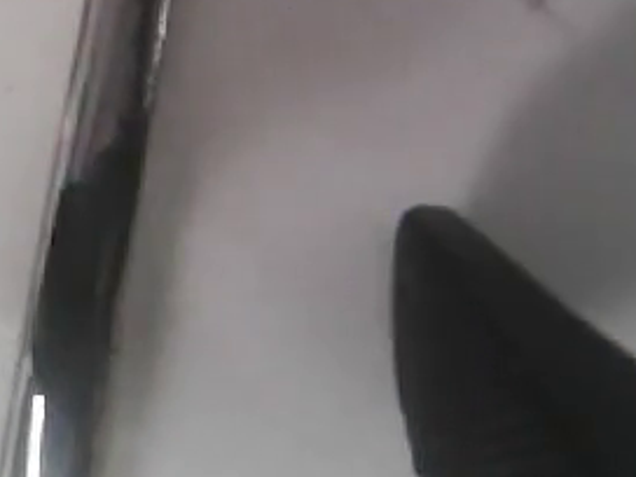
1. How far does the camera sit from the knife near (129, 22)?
The knife near (129, 22) sits about 0.141 m away.
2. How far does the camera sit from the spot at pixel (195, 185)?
The spot at pixel (195, 185) sits about 0.143 m away.
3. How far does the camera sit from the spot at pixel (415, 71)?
The spot at pixel (415, 71) sits about 0.138 m away.
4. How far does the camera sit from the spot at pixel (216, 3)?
The spot at pixel (216, 3) sits about 0.139 m away.
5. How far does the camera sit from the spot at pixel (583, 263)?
The spot at pixel (583, 263) sits about 0.140 m away.
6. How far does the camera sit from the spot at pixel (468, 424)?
The spot at pixel (468, 424) sits about 0.085 m away.
